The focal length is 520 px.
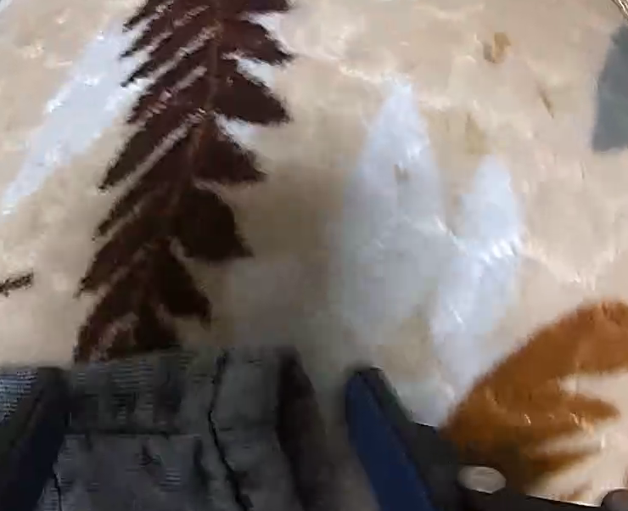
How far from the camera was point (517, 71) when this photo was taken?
5.44 inches

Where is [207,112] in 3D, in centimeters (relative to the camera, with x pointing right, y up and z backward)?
(-3.0, 4.2, -14.7)

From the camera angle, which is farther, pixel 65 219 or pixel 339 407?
pixel 65 219

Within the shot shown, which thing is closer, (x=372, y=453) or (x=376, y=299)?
(x=372, y=453)

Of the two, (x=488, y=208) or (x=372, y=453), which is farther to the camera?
(x=488, y=208)

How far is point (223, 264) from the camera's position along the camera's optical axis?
134 millimetres

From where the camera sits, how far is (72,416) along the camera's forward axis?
0.391 ft

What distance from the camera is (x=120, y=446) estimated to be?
0.119 metres

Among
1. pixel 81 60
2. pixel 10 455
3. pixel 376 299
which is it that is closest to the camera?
pixel 10 455

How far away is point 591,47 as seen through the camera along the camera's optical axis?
0.453 ft

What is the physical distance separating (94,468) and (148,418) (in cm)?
2.1

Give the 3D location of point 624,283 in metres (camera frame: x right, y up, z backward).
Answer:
(0.081, -0.008, -0.117)

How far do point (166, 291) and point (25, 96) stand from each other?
9.7cm

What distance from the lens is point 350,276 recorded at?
0.129 metres

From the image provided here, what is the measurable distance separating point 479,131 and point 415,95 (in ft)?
0.068

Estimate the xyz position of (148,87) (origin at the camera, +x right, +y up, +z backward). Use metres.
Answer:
(-0.051, 0.053, -0.153)

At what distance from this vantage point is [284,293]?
0.130m

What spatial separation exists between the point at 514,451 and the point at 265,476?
59 mm

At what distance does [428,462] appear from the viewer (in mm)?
86

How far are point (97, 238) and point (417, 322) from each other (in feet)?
0.300

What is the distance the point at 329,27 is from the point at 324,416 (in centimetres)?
11.1

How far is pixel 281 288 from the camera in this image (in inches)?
5.13

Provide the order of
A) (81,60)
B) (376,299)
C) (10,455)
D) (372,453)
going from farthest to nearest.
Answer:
(81,60) → (376,299) → (372,453) → (10,455)
